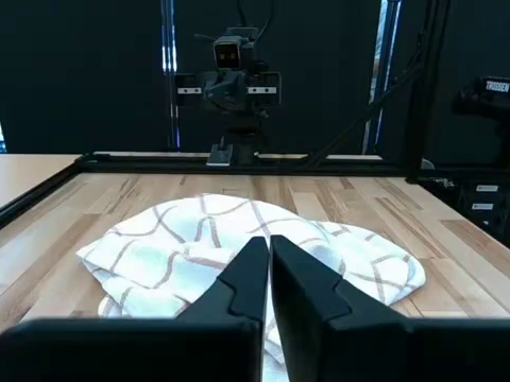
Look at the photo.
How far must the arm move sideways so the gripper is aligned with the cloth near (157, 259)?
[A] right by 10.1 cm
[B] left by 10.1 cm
B
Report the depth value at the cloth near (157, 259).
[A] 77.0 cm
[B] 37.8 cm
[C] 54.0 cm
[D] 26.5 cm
B
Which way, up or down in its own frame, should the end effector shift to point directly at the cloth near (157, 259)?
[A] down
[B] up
A
